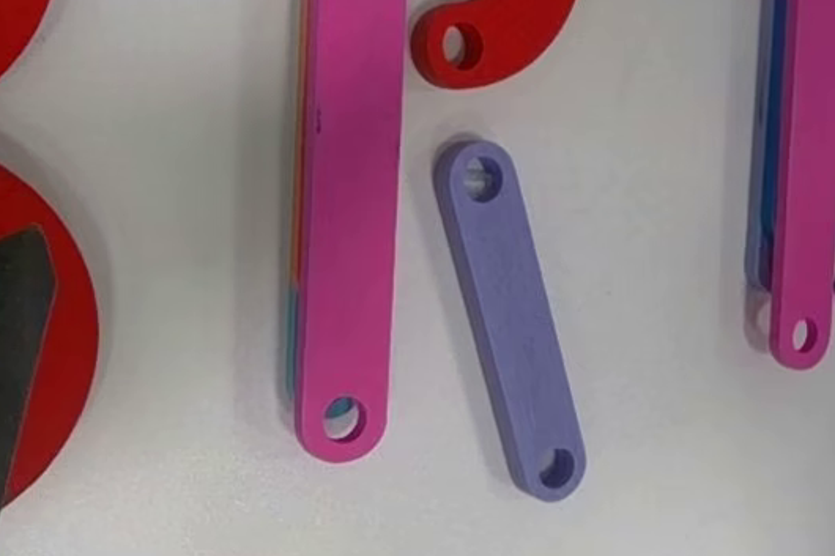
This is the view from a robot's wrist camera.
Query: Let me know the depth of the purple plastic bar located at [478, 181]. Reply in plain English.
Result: The z-distance from the camera to the purple plastic bar located at [478, 181] is 22.8 cm.
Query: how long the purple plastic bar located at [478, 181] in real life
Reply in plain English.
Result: Measured end to end, the purple plastic bar located at [478, 181] is approximately 8.7 cm.
